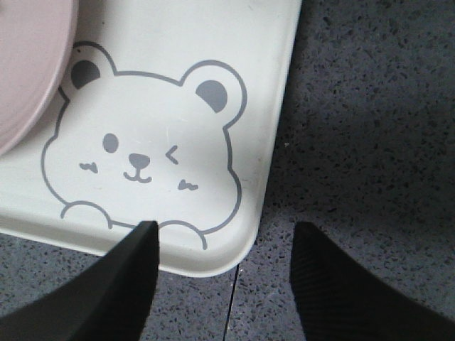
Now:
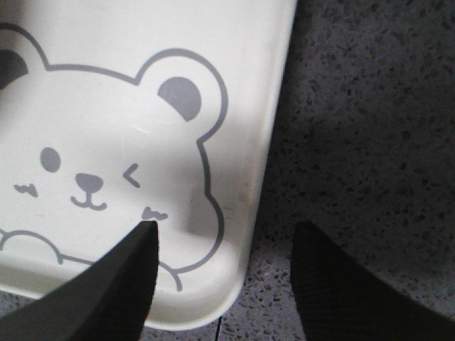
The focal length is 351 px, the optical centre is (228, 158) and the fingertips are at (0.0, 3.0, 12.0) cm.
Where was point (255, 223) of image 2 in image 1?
[265, 193]
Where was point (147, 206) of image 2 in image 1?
[183, 179]
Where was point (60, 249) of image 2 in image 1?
[111, 216]
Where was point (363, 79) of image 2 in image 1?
[344, 82]
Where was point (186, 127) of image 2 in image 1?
[215, 117]
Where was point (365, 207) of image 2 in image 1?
[348, 178]
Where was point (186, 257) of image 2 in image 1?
[211, 221]
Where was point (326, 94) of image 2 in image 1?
[318, 93]
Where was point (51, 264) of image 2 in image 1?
[103, 229]
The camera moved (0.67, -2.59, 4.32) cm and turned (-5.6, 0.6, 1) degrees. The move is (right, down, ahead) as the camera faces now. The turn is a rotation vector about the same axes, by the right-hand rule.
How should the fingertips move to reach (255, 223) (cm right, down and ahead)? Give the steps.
Match in image 1: (265, 193)
Lens distortion: small
Corrected for the turn = (265, 193) rotated by (5.6, -0.6, -1) degrees = (261, 158)
Disparity in y = 158 - 223 = -65 px
Pixels from centre = 158 - 158 = 0 px
Depth = (focal length · move down - pixels from centre · move ahead) / disparity = (351 · (-2.59) - 0 · 4.32) / (-65) = (-909.09 - 0) / (-65) = -909.09 / (-65) = 14.0 cm
Right of the camera = (x - centre x) · depth / focal length = (255 - 228) · 14.0 / 351 = 1.1 cm
Down from the camera = (y - centre y) · depth / focal length = (223 - 158) · 14.0 / 351 = 2.6 cm
Offset = (right, down, depth) - fingertips = (1.1, 2.6, 14.0) - (0.0, 3.0, 12.0) = (1.1, -0.4, 2.0) cm
Would the fingertips close on that exact spot? no
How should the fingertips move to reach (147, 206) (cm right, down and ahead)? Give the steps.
Match in image 1: (183, 179)
Lens distortion: small
Corrected for the turn = (183, 179) rotated by (5.6, -0.6, -1) degrees = (179, 145)
Disparity in y = 145 - 206 = -61 px
Pixels from centre = 145 - 158 = -13 px
Depth = (focal length · move down - pixels from centre · move ahead) / disparity = (351 · (-2.59) - (-13) · 4.32) / (-61) = (-909.09 - (-56.16)) / (-61) = -852.93 / (-61) = 14.0 cm
Right of the camera = (x - centre x) · depth / focal length = (147 - 228) · 14.0 / 351 = -3.2 cm
Down from the camera = (y - centre y) · depth / focal length = (206 - 158) · 14.0 / 351 = 1.9 cm
Offset = (right, down, depth) - fingertips = (-3.2, 1.9, 14.0) - (0.0, 3.0, 12.0) = (-3.2, -1.1, 2.0) cm
Would the fingertips close on that exact spot? no
